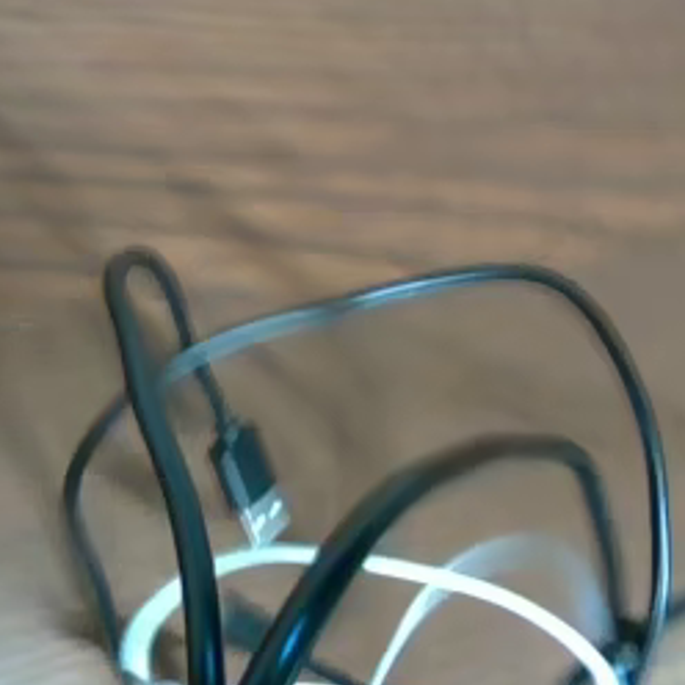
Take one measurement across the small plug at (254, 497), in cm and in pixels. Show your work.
Physical span ≈ 3.7 cm
Opposite edges: (227, 430), (271, 540)
Apparent span = √((271 - 227)² + (540 - 430)²) = 118 px
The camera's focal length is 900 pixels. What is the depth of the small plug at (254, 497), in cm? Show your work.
Depth = focal length × physical span / apparent span = 900 × 3.7 / 118 = 28.2 cm
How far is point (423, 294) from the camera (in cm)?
31.2
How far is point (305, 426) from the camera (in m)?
0.287
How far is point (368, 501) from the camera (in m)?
0.292
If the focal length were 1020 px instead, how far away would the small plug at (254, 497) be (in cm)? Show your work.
Depth = focal length × physical span / apparent span = 1020 × 3.7 / 118 = 32.0 cm
